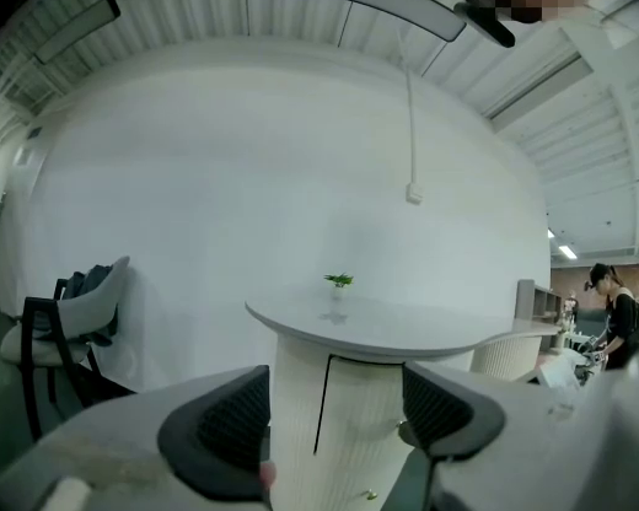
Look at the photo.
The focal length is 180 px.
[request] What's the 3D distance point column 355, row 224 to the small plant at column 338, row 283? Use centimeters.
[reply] About 31.6 cm.
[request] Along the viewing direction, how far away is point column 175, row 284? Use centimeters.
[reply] About 67.3 cm.
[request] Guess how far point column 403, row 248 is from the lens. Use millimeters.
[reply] About 835 mm.
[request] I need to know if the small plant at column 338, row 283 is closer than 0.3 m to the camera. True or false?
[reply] False.
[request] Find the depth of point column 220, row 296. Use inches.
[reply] About 27.4 in.
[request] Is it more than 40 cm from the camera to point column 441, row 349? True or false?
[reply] False.
